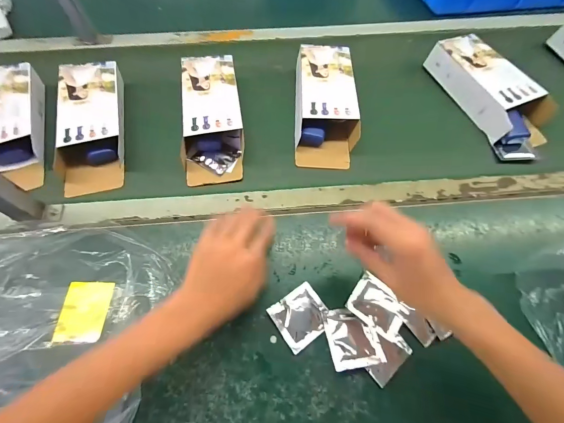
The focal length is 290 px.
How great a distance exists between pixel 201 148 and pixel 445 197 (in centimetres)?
41.2

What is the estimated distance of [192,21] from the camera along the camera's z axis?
1672mm

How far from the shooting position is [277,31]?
27.15 inches

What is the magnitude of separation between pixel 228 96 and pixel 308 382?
44.9 cm

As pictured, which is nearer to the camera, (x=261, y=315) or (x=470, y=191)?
(x=261, y=315)

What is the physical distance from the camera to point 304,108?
19.11 inches

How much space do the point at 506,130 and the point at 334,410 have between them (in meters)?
0.514

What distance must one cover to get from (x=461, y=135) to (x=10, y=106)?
824 mm

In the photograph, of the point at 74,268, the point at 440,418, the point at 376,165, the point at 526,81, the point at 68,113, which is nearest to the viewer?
the point at 440,418

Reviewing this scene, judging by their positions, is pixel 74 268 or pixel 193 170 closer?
pixel 74 268

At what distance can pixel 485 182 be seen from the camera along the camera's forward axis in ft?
1.603

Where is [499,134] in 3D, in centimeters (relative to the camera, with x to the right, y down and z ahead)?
(37.8, -13.5, 51.5)

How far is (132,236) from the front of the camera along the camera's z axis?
0.413m

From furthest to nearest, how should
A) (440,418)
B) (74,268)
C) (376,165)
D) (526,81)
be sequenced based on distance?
1. (376,165)
2. (526,81)
3. (74,268)
4. (440,418)

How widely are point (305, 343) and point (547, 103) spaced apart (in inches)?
23.12

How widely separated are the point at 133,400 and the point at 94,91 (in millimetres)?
483

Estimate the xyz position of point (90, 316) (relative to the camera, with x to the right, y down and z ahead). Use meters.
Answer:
(-0.243, 0.132, 0.357)

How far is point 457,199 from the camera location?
1.558 ft

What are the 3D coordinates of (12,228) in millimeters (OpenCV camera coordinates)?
(-401, 26, 409)

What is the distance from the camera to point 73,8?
21.57 inches

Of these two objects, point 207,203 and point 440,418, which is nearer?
point 440,418

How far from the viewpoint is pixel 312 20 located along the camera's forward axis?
161.1cm

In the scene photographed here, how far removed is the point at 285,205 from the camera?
1.513 feet
